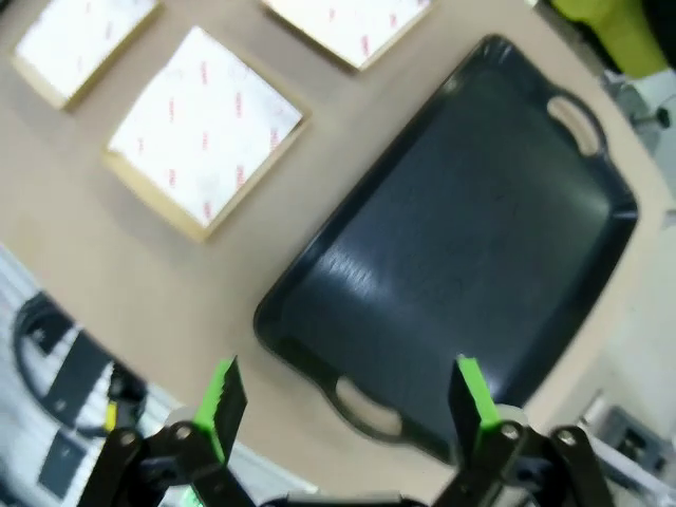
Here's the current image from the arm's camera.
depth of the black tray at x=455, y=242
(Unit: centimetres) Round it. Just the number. 35
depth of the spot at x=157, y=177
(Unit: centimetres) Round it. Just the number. 31
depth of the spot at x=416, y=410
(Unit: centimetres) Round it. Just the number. 36
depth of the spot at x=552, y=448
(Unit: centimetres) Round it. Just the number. 8
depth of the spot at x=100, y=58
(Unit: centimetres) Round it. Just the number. 29
